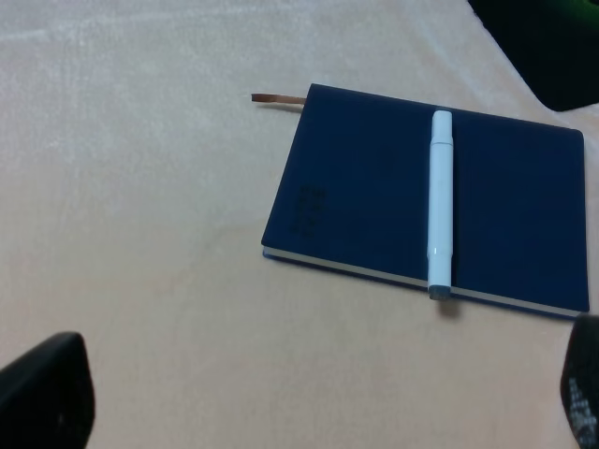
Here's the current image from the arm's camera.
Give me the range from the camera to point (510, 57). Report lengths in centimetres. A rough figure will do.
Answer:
Approximately 48 cm.
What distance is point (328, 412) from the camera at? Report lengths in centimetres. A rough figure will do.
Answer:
It's roughly 33 cm from the lens.
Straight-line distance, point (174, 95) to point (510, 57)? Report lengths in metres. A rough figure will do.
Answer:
Looks like 0.28 m.
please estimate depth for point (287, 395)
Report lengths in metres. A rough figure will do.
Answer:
I'd estimate 0.33 m.
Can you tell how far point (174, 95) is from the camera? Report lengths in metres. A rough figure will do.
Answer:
I'd say 0.46 m.
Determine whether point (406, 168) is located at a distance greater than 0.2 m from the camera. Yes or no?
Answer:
Yes
